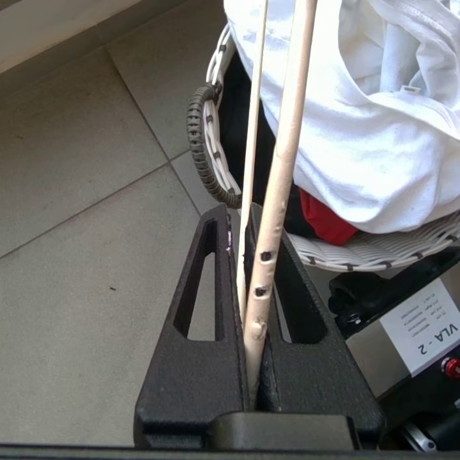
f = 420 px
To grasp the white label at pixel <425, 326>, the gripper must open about 10.5 cm.
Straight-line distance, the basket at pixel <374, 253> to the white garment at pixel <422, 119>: 17.2 cm.
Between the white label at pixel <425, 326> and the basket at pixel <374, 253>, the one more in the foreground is the basket.
